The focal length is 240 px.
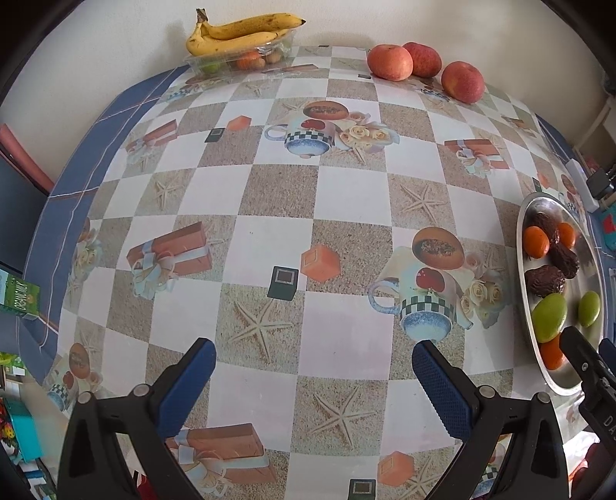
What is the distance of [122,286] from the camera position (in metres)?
0.181

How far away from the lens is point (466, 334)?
161mm

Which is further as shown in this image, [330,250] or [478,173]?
[478,173]

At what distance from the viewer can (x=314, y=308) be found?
17.2 centimetres

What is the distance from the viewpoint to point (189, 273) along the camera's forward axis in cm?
18.2

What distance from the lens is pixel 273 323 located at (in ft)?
0.556

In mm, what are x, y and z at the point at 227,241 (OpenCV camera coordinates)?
(-71, -25, 191)

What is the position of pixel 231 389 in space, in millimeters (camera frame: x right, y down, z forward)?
(-61, 89, 155)

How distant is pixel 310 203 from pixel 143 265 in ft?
0.555

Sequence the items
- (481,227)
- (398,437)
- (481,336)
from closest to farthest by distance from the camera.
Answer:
(398,437) < (481,336) < (481,227)

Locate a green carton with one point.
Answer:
(19, 298)

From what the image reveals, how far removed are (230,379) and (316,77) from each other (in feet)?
1.276

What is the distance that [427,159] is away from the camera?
214 millimetres

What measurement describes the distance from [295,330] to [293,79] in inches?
13.33

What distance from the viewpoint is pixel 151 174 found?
0.727 feet

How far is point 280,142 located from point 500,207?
25.6 centimetres

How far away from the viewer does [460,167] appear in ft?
0.694

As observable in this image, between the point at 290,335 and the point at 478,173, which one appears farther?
the point at 478,173
